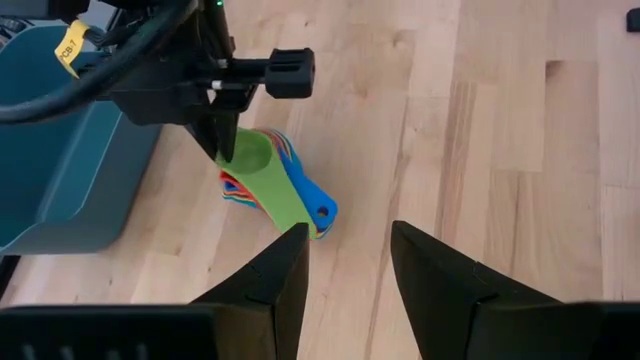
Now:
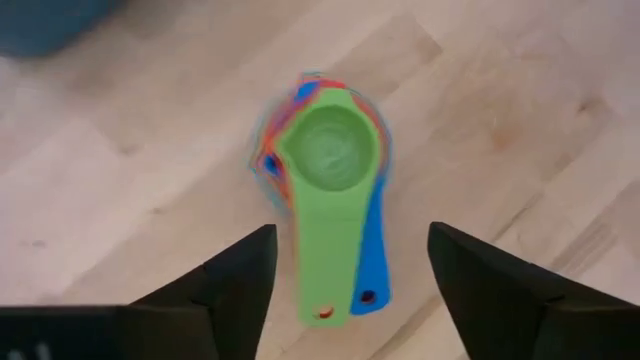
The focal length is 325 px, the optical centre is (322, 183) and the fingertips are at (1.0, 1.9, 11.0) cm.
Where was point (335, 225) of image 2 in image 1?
[272, 185]
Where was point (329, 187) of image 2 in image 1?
[257, 169]
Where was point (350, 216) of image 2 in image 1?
[276, 175]
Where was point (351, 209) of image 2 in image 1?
[274, 172]
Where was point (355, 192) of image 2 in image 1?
[273, 165]
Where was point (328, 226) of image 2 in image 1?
[269, 187]
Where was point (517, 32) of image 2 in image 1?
[331, 41]
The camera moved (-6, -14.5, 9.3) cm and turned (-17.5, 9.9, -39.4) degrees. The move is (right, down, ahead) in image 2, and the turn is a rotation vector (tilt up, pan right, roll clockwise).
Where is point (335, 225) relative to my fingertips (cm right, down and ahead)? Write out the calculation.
In image 1: (272, 185)
Lens distortion: small
With the camera's turn undone = (272, 185) rotated by (17.5, -9.9, 39.4) degrees = (258, 32)
Parallax in y = 32 - 225 = -193 px
Pixels from centre = 32 - 183 = -151 px
Depth = (focal length * move down - pixels from centre * move ahead) / parallax = (325 * (-14.5) - (-151) * 9.3) / (-193) = (-4712.5 - (-1404.3)) / (-193) = -3308.2 / (-193) = 17.1 cm
Right of the camera = (x - centre x) * depth / focal length = (335 - 322) * 17.1 / 325 = 0.7 cm
Down from the camera = (y - centre y) * depth / focal length = (225 - 183) * 17.1 / 325 = 2.2 cm
Offset = (right, down, depth) - fingertips = (0.7, 2.2, 17.1) - (1.0, 1.9, 11.0) = (-0.3, 0.3, 6.1) cm
If I closed now, would that point be between the fingertips? no
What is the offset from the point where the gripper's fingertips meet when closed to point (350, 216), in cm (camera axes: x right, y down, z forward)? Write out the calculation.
In image 1: (276, 175)
Lens distortion: small
With the camera's turn undone = (276, 175) rotated by (17.5, -9.9, 39.4) degrees = (269, 26)
Parallax in y = 26 - 216 = -190 px
Pixels from centre = 26 - 183 = -157 px
Depth = (focal length * move down - pixels from centre * move ahead) / parallax = (325 * (-14.5) - (-157) * 9.3) / (-190) = (-4712.5 - (-1460.1)) / (-190) = -3252.4 / (-190) = 17.1 cm
Right of the camera = (x - centre x) * depth / focal length = (350 - 322) * 17.1 / 325 = 1.5 cm
Down from the camera = (y - centre y) * depth / focal length = (216 - 183) * 17.1 / 325 = 1.7 cm
Offset = (right, down, depth) - fingertips = (1.5, 1.7, 17.1) - (1.0, 1.9, 11.0) = (0.5, -0.2, 6.1) cm
If I closed now, would that point be between the fingertips? no
